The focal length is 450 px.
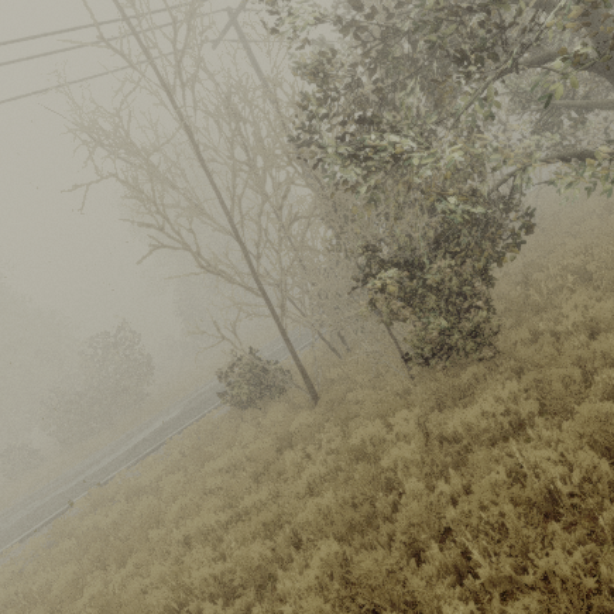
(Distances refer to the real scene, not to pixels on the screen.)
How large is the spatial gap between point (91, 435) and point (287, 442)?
70.4 ft

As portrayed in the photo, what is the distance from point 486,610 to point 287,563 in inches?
126

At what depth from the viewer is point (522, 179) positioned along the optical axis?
8817 millimetres

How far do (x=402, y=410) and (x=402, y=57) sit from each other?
6.48 meters

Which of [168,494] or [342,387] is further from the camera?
[342,387]

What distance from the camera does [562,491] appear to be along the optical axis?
16.0 feet

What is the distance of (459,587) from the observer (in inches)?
179

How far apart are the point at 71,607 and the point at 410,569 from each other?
6722 millimetres

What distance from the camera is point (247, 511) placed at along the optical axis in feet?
28.4

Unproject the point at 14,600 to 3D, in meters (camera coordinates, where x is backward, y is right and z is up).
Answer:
(-10.58, -6.36, -6.42)

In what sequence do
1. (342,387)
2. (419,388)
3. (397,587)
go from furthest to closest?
(342,387)
(419,388)
(397,587)

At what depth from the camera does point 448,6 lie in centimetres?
766

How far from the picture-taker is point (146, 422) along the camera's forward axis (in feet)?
75.3

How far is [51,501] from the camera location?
17.1 m

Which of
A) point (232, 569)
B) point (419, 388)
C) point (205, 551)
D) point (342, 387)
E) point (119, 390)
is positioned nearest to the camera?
point (232, 569)

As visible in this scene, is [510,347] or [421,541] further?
[510,347]

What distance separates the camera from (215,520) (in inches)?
330

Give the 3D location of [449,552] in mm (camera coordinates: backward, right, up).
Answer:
(-4921, 1561, -2649)

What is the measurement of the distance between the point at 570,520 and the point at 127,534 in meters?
9.36

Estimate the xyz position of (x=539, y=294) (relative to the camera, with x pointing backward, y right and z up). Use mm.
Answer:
(-10076, 5377, 305)

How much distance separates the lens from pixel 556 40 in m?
10.8

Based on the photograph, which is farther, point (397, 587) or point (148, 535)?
point (148, 535)

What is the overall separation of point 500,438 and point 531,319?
13.2ft
